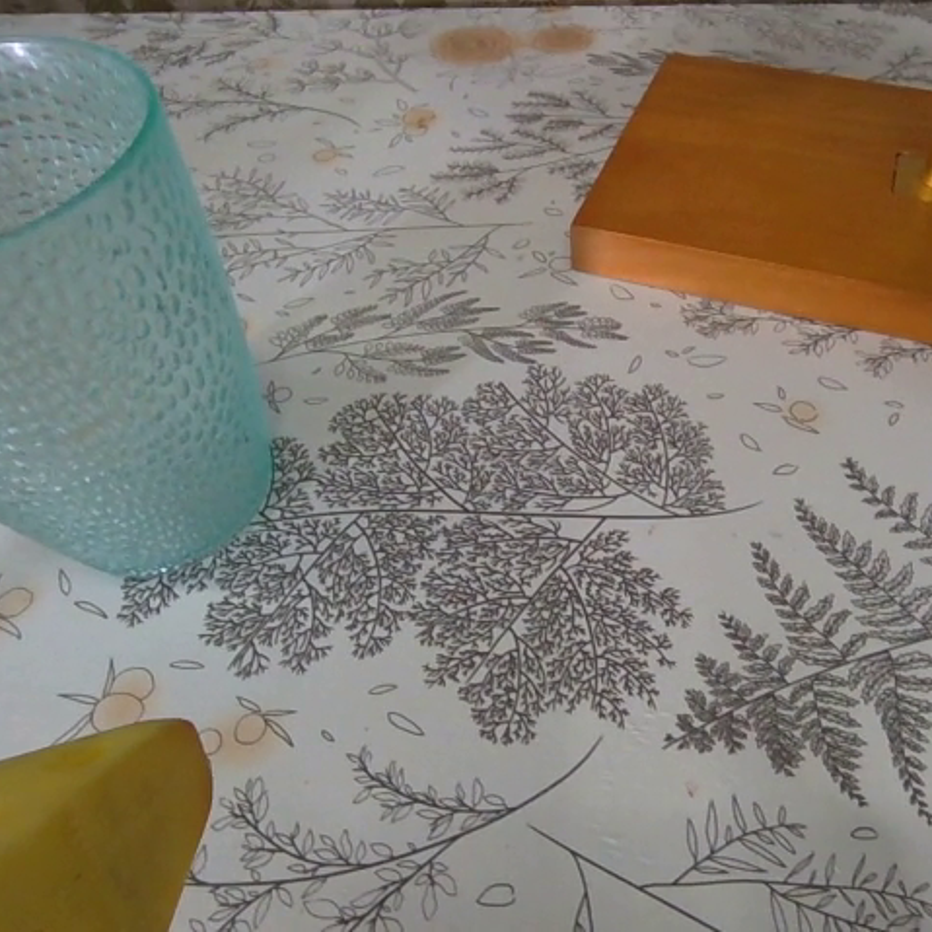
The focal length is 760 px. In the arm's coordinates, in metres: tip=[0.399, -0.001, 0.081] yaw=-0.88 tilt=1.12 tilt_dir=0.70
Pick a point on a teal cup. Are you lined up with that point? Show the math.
Teal cup: at (84, 308)
Spot straight below the gripper: (590, 869)
Gap right in the image ≈ -0.078 m
Gap up in the image ≈ 0.064 m
Image right, in the arm's axes = (cos(yaw), sin(yaw)) = (cos(-0.88), sin(-0.88)) = (0.637, -0.771)
Image up, in the arm's axes = (-sin(yaw), cos(yaw)) = (0.771, 0.637)
Move = gap right × image right + gap up × image up = -0.078 × (0.637, -0.771) + 0.064 × (0.771, 0.637) = (0.000, 0.101) m
Target = tip + move = (0.399, -0.001) + (0.000, 0.101) = (0.399, 0.100) m
Length of the move = √(0.000² + 0.101²) = 0.101 m
Lined up (within 0.02 m)? 0.101 ≥ 0.02, so no
